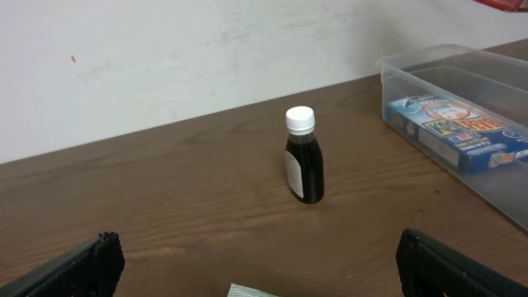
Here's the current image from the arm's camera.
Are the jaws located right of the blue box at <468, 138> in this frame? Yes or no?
No.
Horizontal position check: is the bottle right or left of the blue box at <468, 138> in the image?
Left.
